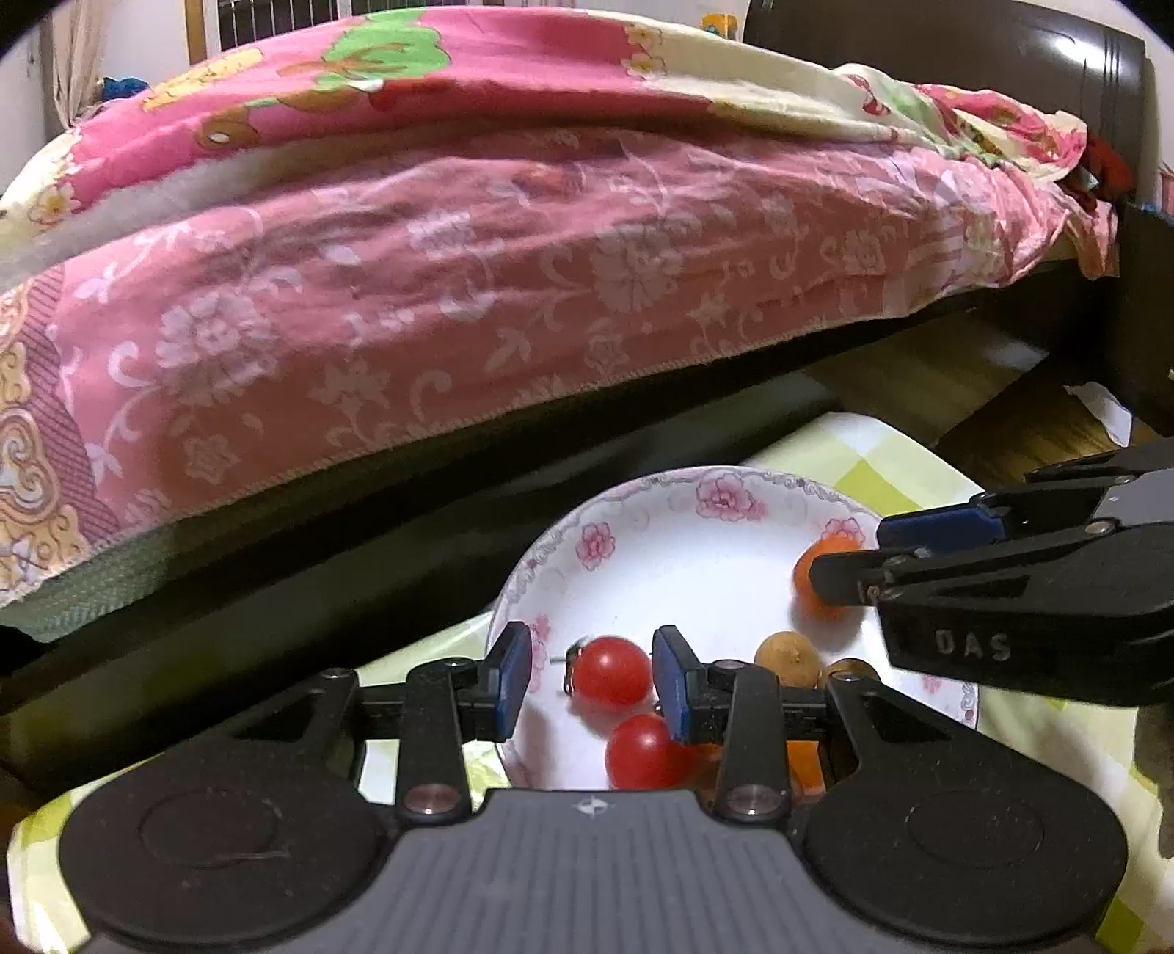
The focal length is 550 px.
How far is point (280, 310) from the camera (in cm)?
15.1
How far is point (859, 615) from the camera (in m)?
0.205
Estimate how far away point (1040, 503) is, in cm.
13.3
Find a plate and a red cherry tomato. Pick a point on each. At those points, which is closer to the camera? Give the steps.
Plate: at (698, 551), depth ≈ 23.5 cm
Red cherry tomato: at (613, 671), depth ≈ 17.6 cm
Compare the depths: 17.6 < 23.5
Answer: red cherry tomato
